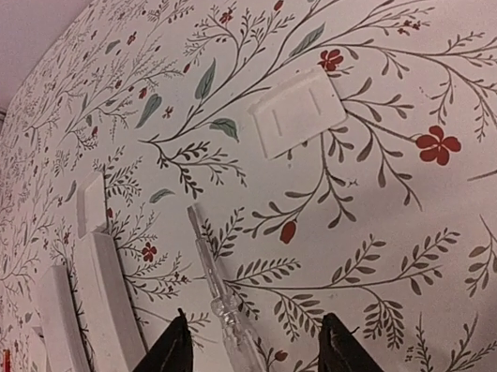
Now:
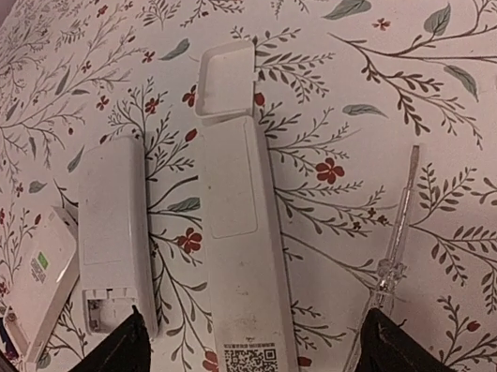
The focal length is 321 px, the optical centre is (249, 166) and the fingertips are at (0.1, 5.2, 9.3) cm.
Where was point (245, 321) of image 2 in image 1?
out of view
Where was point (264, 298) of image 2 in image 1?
[117, 355]
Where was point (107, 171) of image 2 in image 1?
[47, 293]
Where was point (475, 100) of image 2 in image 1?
[236, 141]
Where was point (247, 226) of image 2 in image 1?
[100, 310]
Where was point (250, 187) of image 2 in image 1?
[97, 282]
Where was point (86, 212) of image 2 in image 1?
[45, 324]
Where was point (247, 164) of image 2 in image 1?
[93, 267]
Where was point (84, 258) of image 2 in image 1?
[50, 356]
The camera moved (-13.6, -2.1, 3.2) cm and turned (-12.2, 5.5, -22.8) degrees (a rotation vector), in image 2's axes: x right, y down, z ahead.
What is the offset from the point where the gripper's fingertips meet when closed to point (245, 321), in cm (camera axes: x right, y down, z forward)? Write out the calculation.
In image 1: out of view, so can't triangulate
Depth by eye: about 13.5 cm
Right of the camera: about -0.2 cm
Down from the camera: about 7.1 cm
From the fingertips = (right, down, depth) - fingertips = (-0.2, 7.1, 13.5) - (0.1, 5.2, 9.3) = (-0.3, 1.9, 4.2) cm
Would the fingertips close on that exact spot? no
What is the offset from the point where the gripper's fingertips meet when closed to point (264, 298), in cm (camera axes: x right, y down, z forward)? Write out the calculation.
In image 1: (117, 355)
Lens distortion: too large to triangulate
Depth by eye: about 13.5 cm
Right of the camera: about 0.7 cm
Down from the camera: about 5.9 cm
From the fingertips = (right, down, depth) - fingertips = (0.7, 5.9, 13.5) - (0.1, 5.2, 9.3) = (0.6, 0.7, 4.2) cm
Would the fingertips close on that exact spot? no
